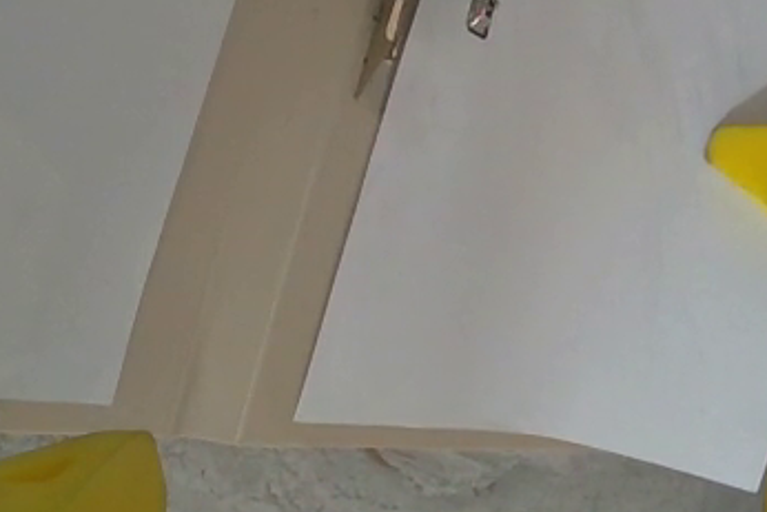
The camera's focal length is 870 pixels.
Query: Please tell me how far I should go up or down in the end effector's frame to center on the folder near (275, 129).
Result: You'd move 2.9cm down.
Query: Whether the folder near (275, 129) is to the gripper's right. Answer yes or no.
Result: No.
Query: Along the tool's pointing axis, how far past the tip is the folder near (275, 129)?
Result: 15.5cm along the approach axis.
